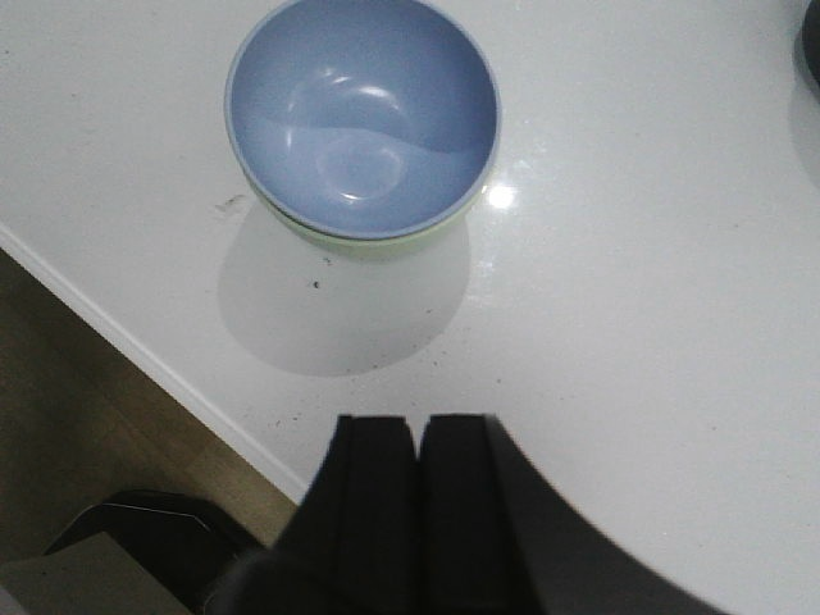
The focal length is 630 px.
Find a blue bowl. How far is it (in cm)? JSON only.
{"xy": [363, 101], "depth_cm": 36.5}
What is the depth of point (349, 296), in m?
0.35
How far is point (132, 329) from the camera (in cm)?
34.3
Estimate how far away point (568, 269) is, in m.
0.36
